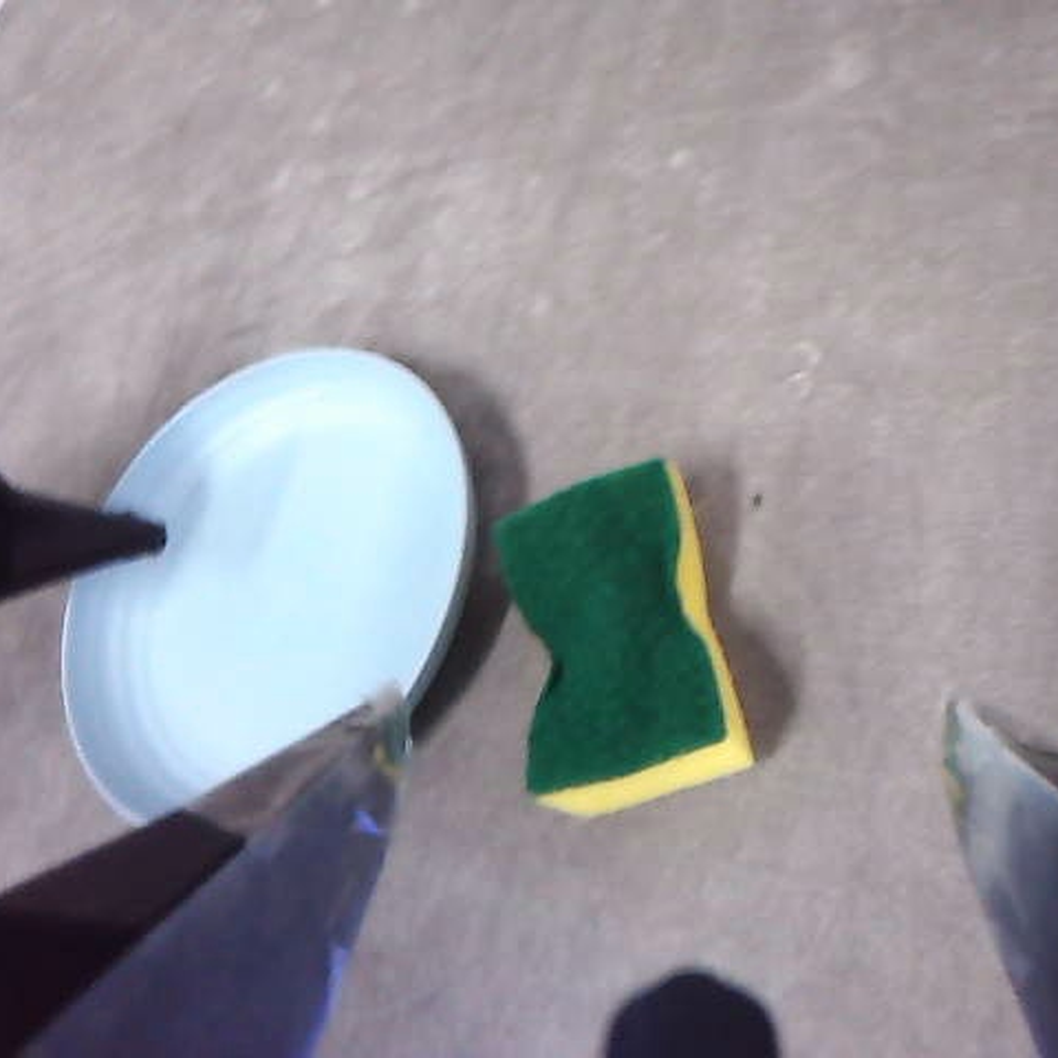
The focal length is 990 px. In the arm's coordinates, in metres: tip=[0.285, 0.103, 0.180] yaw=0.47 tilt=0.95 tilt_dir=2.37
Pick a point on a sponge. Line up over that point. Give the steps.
Sponge: pixel (638, 721)
Where the gripper would land: (922, 904)
Error right in the image ≈ -0.069 m
Error up in the image ≈ 0.049 m
Image right, in the arm's axes = (cos(yaw), sin(yaw)) = (cos(0.47), sin(0.47)) = (0.892, 0.453)
Image up, in the arm's axes = (-sin(yaw), cos(yaw)) = (-0.453, 0.892)
Move = error right × image right + error up × image up = -0.069 × (0.892, 0.453) + 0.049 × (-0.453, 0.892) = (-0.084, 0.012) m
New position = tip + move = (0.285, 0.103) + (-0.084, 0.012) = (0.201, 0.115) m
Length of the move = √((-0.084)² + 0.012²) = 0.085 m
Lined up already (within 0.02 m)? 0.085 ≥ 0.02, so no
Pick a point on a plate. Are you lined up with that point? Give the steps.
Plate: pixel (309, 490)
Where the gripper would land: (922, 904)
Error right in the image ≈ -0.246 m
Error up in the image ≈ 0.183 m
Image right, in the arm's axes = (cos(yaw), sin(yaw)) = (cos(0.47), sin(0.47)) = (0.892, 0.453)
Image up, in the arm's axes = (-sin(yaw), cos(yaw)) = (-0.453, 0.892)
Move = error right × image right + error up × image up = -0.246 × (0.892, 0.453) + 0.183 × (-0.453, 0.892) = (-0.302, 0.052) m
New position = tip + move = (0.285, 0.103) + (-0.302, 0.052) = (-0.017, 0.155) m
Length of the move = √((-0.302)² + 0.052²) = 0.306 m
Lined up (within 0.02 m)? 0.306 ≥ 0.02, so no
